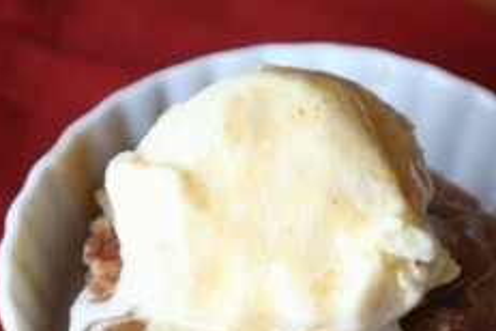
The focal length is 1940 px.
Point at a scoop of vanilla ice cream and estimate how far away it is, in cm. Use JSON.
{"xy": [278, 218], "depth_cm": 35.8}
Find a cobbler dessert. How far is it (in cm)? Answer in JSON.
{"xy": [295, 304], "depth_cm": 35.9}
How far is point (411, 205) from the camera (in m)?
0.361
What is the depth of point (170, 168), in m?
0.360
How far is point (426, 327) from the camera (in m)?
0.377
